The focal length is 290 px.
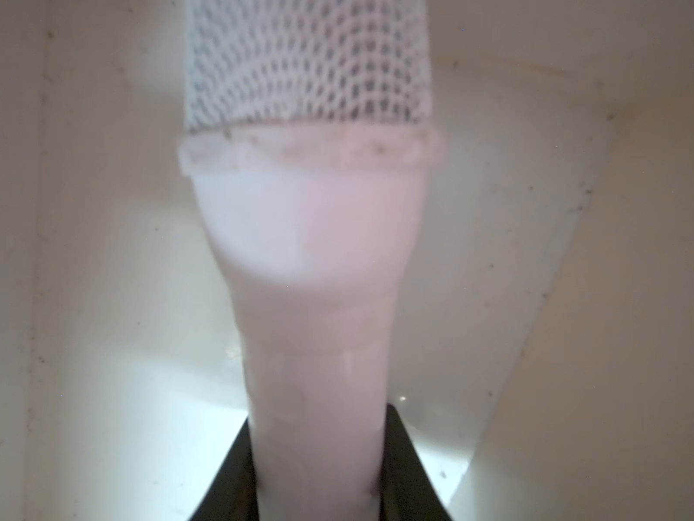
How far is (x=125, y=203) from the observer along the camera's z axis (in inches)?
3.17

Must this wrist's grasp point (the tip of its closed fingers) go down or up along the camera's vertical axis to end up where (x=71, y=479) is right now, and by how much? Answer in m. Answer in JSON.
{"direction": "down", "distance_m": 0.033}

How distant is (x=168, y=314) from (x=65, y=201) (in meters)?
0.044

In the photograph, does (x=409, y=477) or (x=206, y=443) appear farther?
(x=206, y=443)

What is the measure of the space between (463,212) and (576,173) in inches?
1.15

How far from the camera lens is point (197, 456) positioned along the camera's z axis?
0.351 ft

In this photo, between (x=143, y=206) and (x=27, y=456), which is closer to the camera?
(x=143, y=206)

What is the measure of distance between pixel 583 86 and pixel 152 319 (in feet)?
0.453

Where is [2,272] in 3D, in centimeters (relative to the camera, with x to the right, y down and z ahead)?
(-11.1, 0.4, 8.2)

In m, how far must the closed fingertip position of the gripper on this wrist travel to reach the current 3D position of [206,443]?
0.048

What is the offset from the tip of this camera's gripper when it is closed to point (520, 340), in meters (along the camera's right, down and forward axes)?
(0.065, -0.027, 0.005)

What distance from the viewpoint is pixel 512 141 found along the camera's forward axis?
0.274ft

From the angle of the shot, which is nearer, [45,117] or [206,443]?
[45,117]

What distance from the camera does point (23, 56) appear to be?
0.229ft

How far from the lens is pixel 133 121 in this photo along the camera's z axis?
75 mm

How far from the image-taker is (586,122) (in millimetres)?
82

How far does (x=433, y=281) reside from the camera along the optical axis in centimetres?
9.5

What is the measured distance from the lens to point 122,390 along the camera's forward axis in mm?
98

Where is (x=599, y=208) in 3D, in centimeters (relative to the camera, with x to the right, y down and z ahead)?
(6.8, -1.3, 8.8)

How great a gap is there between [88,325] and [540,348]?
150 mm

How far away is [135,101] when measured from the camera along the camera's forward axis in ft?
0.243

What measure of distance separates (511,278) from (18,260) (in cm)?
15.6

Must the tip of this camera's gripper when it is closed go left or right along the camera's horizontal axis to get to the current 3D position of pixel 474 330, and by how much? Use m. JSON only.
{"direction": "right", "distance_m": 0.051}

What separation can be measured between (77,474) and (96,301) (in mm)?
76

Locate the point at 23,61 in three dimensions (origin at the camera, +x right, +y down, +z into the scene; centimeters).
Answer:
(-8.9, -5.1, 7.0)
